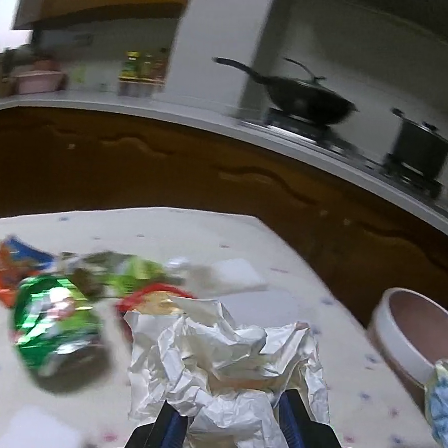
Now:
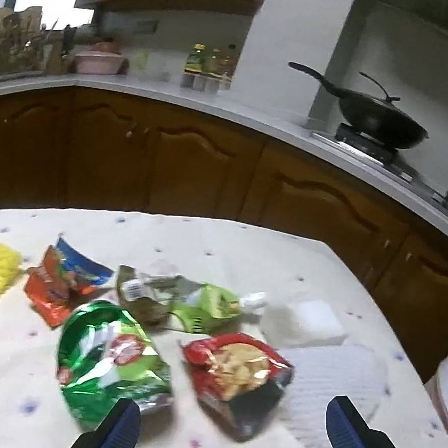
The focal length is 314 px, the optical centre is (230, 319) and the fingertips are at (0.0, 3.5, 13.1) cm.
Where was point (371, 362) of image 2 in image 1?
[295, 305]
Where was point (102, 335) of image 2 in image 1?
[44, 300]
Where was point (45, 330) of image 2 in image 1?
[2, 310]
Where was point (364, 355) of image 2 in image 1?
[286, 300]
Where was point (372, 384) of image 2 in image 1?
[294, 321]
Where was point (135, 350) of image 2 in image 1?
[71, 308]
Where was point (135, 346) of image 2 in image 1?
[72, 305]
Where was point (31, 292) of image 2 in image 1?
out of view
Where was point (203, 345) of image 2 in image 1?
[129, 299]
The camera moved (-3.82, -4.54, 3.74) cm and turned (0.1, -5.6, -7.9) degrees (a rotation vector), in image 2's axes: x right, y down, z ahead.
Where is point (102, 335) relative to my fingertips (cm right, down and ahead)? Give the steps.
Match in image 1: (44, 300)
Lens distortion: too large to triangulate
Estimated depth ≈ 20.2 cm
Right of the camera ≈ -8.7 cm
Down from the camera ≈ 1.1 cm
From the fingertips = (right, down, depth) − fingertips = (-8.7, 1.1, 20.2) − (0.0, 3.5, 13.1) = (-8.7, -2.4, 7.1) cm
Between the fingers? no
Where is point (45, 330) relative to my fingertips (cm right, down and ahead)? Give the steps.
Match in image 1: (2, 310)
Lens distortion: too large to triangulate
Estimated depth ≈ 22.9 cm
Right of the camera ≈ -15.4 cm
Down from the camera ≈ 0.9 cm
From the fingertips = (right, down, depth) − fingertips = (-15.4, 0.9, 22.9) − (0.0, 3.5, 13.1) = (-15.4, -2.6, 9.8) cm
Between the fingers? no
